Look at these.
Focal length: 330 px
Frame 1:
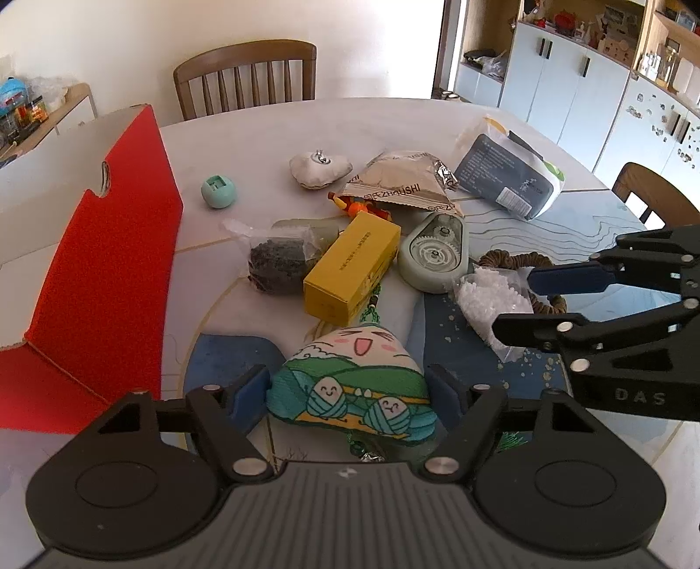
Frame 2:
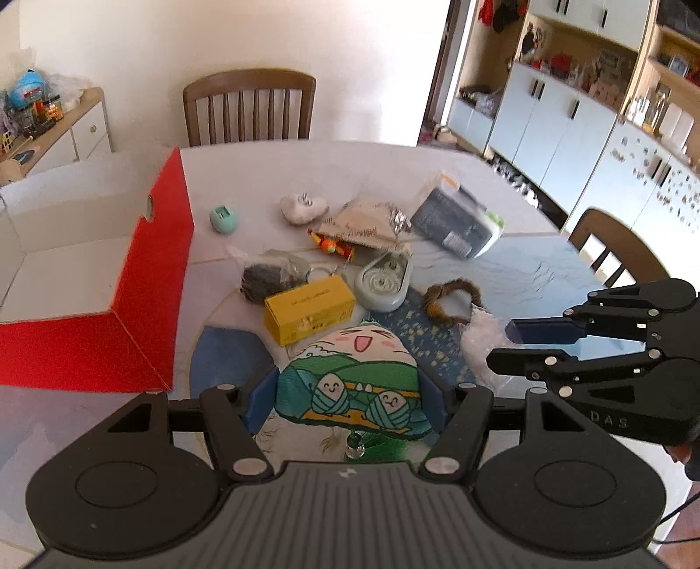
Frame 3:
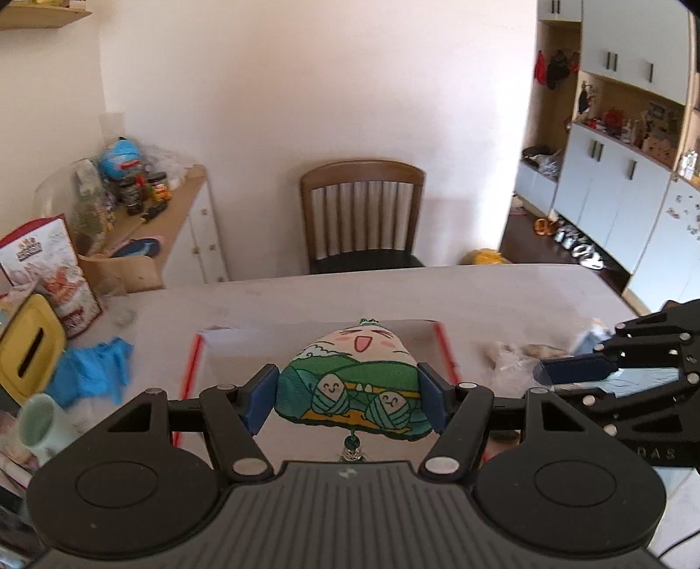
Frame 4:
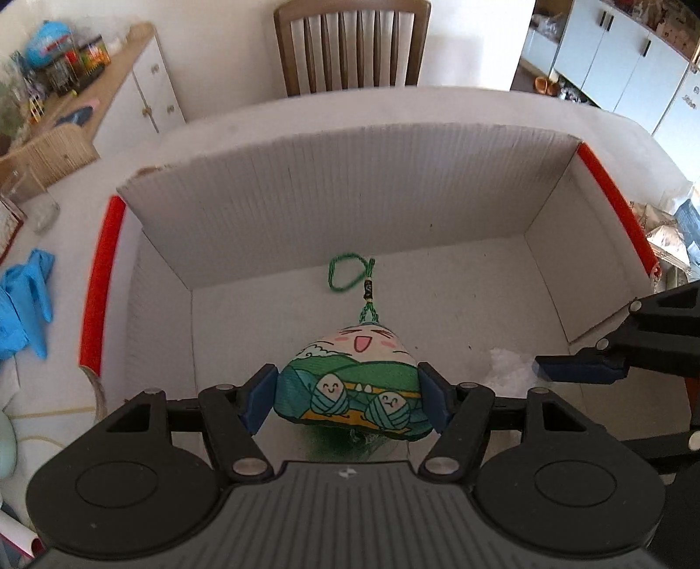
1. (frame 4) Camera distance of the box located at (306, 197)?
Its depth is about 179mm.
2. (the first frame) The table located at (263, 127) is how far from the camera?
I'd estimate 383mm.
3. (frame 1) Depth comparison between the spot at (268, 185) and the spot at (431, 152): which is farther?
The farther one is the spot at (431, 152).
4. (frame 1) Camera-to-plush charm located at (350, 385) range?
135mm, roughly.
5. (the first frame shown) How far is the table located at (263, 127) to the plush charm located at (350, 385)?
Estimated: 373mm.
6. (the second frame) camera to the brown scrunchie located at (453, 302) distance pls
330mm.
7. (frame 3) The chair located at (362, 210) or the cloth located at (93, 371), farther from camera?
The chair, by depth.
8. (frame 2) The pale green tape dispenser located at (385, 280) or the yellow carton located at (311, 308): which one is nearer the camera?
The nearer one is the yellow carton.
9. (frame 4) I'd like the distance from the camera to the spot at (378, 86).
The camera is 909mm from the spot at (378, 86).
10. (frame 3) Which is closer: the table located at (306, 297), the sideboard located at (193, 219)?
The nearer one is the table.
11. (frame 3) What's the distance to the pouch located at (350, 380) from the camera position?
138mm or so.
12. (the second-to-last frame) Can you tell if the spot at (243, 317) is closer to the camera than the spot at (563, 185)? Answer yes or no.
Yes.
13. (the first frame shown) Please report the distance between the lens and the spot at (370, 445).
143mm or so.
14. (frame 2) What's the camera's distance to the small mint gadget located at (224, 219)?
About 343mm from the camera.
